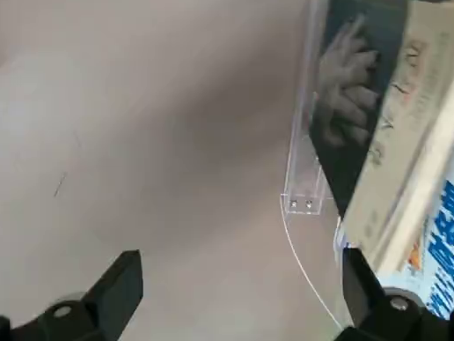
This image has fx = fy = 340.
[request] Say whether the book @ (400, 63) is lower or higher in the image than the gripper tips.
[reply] In the image, the book @ (400, 63) appears higher than the gripper tips.
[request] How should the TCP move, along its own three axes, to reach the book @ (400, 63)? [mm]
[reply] Travel 89 mm right, 89 mm up and 57 mm forward.
